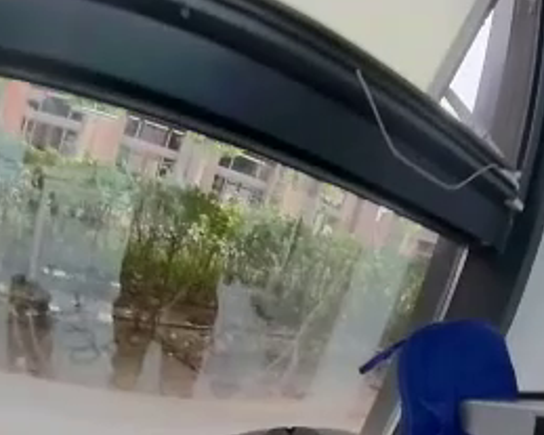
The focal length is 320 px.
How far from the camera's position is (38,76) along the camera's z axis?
0.30m

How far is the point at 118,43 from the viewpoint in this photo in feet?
0.89

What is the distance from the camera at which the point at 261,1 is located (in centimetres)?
30.0

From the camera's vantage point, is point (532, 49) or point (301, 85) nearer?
point (301, 85)

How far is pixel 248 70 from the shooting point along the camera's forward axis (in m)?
0.32

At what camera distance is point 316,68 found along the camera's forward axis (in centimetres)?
32.1

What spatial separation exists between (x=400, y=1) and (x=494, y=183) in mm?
458

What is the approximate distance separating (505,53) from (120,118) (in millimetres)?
748

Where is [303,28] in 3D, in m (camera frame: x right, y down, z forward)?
(0.030, -0.197, 0.315)

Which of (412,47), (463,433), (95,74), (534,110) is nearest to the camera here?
(463,433)

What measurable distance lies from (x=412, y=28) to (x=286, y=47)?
0.52 m

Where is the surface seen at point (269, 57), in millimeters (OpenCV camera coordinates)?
(-3, -161, 314)

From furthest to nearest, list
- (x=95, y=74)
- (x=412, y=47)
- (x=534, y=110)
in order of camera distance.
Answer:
(x=412, y=47) → (x=534, y=110) → (x=95, y=74)

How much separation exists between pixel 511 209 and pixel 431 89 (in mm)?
372

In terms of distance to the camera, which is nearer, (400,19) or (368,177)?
(368,177)

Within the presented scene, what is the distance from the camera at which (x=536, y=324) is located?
417 millimetres

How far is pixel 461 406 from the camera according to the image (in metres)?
0.17

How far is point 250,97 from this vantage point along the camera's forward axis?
1.051 ft

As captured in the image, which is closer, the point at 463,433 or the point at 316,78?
the point at 463,433

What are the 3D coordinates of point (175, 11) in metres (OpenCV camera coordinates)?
(-0.090, -0.194, 0.278)

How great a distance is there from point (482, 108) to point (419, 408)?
663 millimetres

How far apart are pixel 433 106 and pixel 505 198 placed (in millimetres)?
221

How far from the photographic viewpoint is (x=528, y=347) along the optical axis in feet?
1.36
